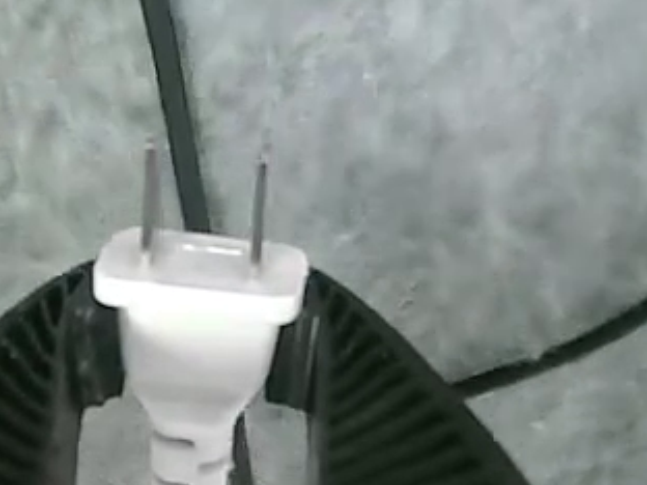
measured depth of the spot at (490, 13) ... 17.7 cm
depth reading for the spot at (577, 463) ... 24.1 cm
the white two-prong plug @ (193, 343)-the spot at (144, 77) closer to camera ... the white two-prong plug @ (193, 343)
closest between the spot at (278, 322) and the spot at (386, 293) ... the spot at (278, 322)
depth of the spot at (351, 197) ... 19.5 cm
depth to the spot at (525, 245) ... 20.6 cm
